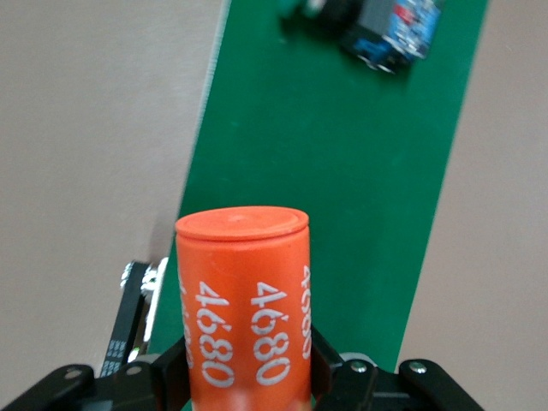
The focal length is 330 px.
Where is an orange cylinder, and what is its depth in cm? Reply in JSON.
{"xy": [242, 256], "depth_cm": 9.6}
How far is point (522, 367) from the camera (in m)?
0.307
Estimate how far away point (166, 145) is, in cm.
24.4
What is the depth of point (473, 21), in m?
0.196
